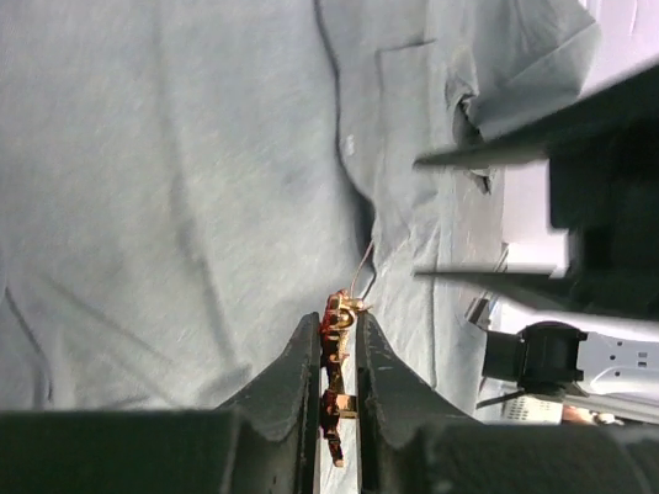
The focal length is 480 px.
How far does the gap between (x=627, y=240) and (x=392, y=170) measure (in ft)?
0.548

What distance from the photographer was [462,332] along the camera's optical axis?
1.874 ft

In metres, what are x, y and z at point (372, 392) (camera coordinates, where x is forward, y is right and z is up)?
(0.087, 0.008, -0.026)

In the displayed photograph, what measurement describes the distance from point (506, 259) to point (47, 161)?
33.09 inches

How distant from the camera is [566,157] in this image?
0.815 feet

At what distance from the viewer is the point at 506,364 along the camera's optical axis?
0.591 m

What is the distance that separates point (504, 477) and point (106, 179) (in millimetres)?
149

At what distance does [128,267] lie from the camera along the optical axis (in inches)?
6.30

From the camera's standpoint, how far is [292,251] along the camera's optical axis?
0.243 metres

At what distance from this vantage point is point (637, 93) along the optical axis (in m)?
0.191

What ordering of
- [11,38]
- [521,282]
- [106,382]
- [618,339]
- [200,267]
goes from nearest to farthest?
[11,38], [106,382], [200,267], [521,282], [618,339]

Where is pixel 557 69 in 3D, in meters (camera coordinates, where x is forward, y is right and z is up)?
(0.479, 0.229, 0.178)

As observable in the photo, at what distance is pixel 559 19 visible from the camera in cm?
46.2

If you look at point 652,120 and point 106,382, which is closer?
point 106,382

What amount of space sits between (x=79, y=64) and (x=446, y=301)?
428 mm

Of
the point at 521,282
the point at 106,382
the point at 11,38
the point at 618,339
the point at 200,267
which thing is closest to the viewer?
the point at 11,38

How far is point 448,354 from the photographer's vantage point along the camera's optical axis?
0.524 meters

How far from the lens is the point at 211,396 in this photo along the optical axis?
20.1 centimetres

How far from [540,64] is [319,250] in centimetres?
36.1

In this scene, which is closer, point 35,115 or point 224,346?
point 35,115

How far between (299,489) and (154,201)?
0.121m

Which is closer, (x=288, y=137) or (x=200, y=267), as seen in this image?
(x=200, y=267)

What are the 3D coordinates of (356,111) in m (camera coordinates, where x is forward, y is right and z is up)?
(0.288, 0.016, 0.080)
